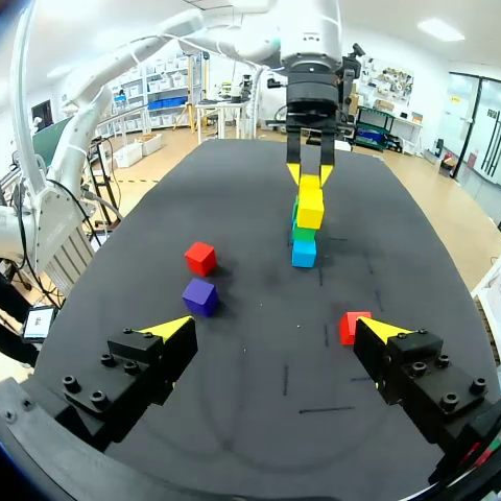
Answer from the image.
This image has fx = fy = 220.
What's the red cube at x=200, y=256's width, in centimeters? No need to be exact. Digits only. 4
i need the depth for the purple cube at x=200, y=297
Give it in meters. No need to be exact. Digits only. 0.23
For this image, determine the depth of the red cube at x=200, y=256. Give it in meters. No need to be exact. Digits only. 0.27
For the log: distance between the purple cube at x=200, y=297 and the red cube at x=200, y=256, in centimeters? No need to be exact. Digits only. 7
